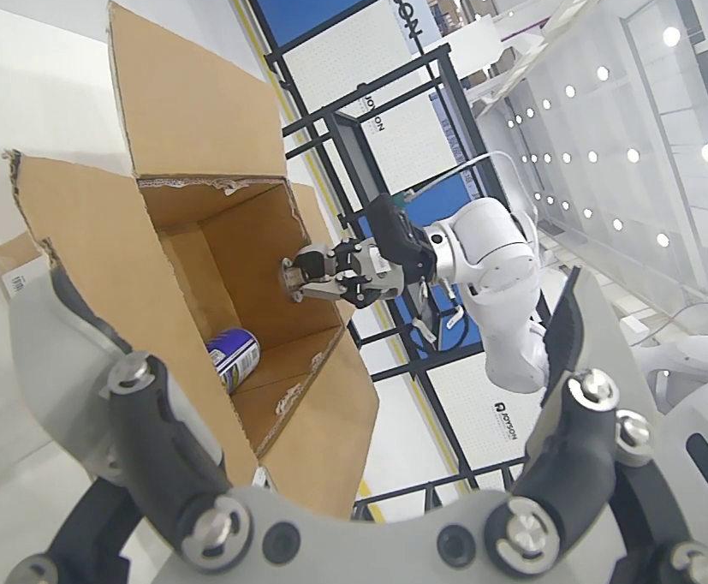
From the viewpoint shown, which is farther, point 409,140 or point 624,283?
point 624,283

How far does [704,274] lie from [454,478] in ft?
16.356

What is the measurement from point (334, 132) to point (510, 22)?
4.742 metres

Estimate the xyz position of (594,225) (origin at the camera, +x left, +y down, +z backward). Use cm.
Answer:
(-361.7, -98.4, -589.7)

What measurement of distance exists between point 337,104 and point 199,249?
65.5 cm

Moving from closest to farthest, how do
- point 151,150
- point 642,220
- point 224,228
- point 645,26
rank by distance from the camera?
point 151,150, point 224,228, point 645,26, point 642,220

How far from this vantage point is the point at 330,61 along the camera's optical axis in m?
3.005

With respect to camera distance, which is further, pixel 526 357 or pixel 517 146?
pixel 517 146

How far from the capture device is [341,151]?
1091 millimetres

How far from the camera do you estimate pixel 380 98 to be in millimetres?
3036

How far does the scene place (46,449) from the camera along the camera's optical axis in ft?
1.096

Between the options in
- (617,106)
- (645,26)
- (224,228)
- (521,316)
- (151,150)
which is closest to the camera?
(151,150)

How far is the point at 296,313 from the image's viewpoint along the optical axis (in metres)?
0.616

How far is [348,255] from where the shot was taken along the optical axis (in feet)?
1.638

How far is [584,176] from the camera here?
18.895ft

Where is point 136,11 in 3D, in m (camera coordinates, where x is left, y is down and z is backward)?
(0.991, -1.264, -1.734)

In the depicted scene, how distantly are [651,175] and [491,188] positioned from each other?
5.252m

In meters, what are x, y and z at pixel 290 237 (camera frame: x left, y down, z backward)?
(0.091, -0.078, -0.591)

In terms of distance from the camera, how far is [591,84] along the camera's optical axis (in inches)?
198.72

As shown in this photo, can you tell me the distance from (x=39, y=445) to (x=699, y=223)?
6215 mm

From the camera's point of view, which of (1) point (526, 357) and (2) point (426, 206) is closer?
(1) point (526, 357)

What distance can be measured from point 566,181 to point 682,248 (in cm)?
178.9

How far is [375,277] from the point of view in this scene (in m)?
0.475
